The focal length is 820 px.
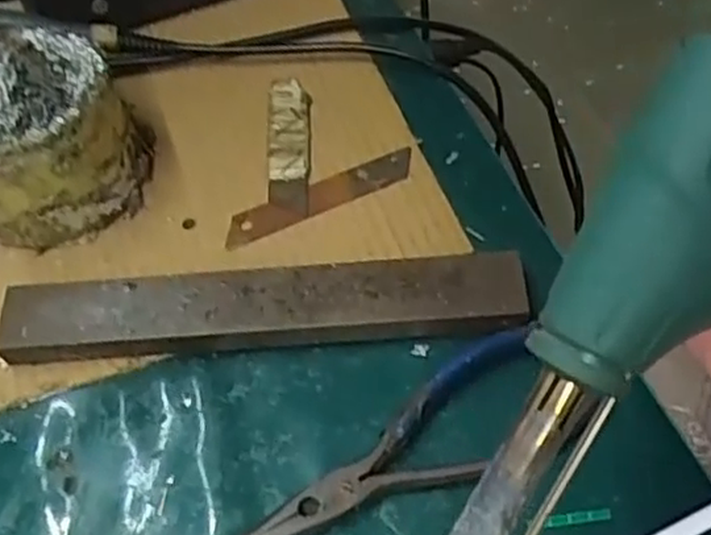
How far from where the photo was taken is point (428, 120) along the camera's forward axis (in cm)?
39.7

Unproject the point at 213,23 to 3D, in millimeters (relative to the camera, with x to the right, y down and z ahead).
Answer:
(-79, -137, 462)

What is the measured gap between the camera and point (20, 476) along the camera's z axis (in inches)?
12.27

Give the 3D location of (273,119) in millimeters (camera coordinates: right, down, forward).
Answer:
(-40, -72, 401)

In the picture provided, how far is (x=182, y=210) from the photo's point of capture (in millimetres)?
378

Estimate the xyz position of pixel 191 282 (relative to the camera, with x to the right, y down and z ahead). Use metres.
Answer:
(-0.067, 0.006, 0.335)

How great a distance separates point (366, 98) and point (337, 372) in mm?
152

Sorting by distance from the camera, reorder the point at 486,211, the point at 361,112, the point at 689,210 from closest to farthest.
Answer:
the point at 689,210
the point at 486,211
the point at 361,112

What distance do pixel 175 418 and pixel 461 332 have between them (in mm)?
117

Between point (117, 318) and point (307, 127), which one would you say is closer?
point (117, 318)

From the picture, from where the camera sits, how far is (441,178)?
0.380 metres

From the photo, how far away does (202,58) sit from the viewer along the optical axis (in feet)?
1.416

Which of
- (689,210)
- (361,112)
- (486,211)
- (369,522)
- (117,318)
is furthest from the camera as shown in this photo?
(361,112)

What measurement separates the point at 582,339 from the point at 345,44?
0.912 feet

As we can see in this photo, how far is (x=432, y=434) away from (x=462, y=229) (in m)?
0.095

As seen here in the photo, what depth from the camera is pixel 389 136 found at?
0.392 metres

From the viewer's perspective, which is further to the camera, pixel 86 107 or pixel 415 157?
pixel 415 157

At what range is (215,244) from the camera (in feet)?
1.208

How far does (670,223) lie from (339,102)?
0.249 metres

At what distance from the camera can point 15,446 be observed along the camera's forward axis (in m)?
0.319

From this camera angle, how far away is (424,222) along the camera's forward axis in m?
0.360

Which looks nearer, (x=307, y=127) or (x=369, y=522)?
(x=369, y=522)

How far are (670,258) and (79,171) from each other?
25.3 cm
